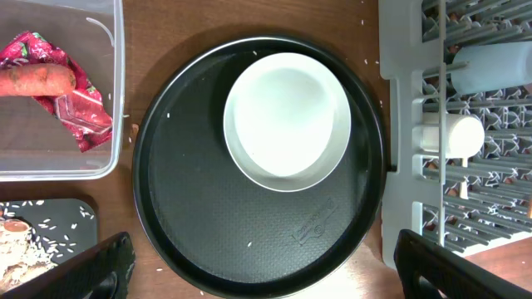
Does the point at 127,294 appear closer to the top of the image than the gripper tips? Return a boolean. False.
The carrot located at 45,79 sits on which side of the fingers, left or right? Left.
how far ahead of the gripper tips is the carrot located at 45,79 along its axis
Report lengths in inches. 7.8 inches.
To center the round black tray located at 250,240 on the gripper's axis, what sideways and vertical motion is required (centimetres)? Left by 2.2 centimetres, down by 20.8 centimetres.
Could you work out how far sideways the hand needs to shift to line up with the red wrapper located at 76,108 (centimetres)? Left by 20.8 centimetres.
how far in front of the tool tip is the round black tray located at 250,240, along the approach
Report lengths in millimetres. 213 millimetres.
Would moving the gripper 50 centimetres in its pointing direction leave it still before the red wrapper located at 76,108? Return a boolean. False
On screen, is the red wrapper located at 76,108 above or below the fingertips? Above.
